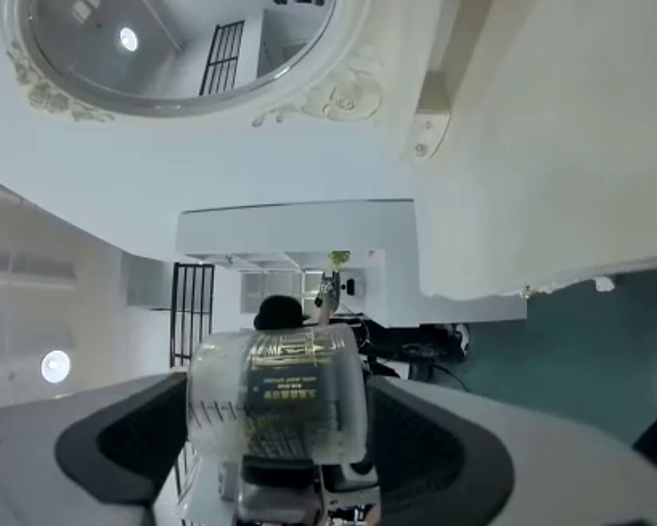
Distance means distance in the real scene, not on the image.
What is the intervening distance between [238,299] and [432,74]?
3506 mm

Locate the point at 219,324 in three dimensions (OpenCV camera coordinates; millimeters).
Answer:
(-1637, 962, 3402)

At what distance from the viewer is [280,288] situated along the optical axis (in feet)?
11.059

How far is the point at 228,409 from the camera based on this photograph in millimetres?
88

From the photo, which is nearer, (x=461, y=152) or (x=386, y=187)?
(x=461, y=152)

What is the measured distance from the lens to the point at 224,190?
3.010ft

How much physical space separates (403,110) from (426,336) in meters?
1.878

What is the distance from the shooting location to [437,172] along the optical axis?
51.2 cm

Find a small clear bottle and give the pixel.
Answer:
(278,402)

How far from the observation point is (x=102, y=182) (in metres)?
0.684

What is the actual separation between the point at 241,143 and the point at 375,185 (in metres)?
0.576

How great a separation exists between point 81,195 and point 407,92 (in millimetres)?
1360

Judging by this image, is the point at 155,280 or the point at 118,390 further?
the point at 155,280

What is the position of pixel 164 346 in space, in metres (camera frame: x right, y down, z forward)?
(-2.709, 1.481, 3.404)

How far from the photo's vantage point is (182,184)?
2.668 ft

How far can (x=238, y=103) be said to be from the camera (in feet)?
1.429

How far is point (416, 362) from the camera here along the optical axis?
1932 mm

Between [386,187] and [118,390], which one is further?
[386,187]
